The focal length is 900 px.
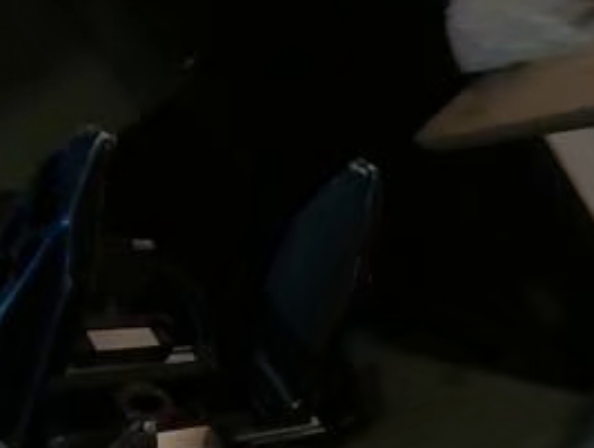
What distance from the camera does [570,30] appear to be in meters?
0.824

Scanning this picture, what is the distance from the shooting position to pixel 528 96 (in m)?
0.807

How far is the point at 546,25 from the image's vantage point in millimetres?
841

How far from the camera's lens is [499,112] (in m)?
0.821

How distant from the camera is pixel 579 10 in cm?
82.4
